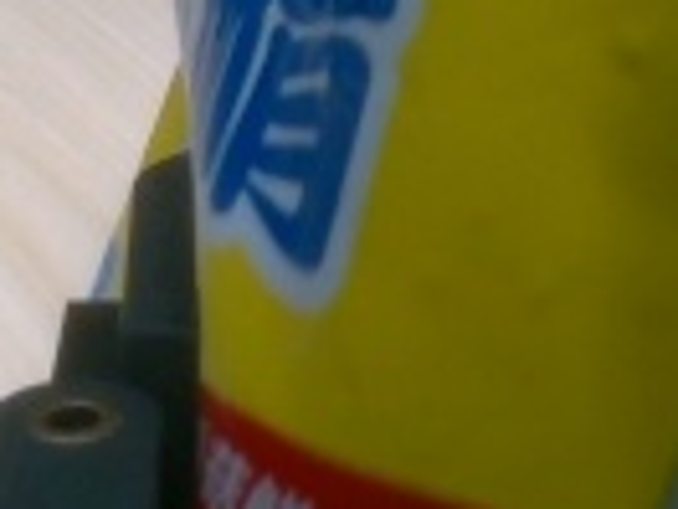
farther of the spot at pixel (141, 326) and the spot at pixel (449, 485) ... The spot at pixel (141, 326)
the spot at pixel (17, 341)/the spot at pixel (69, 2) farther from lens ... The spot at pixel (69, 2)
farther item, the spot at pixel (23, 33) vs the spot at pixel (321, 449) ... The spot at pixel (23, 33)
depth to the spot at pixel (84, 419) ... 7.9 cm
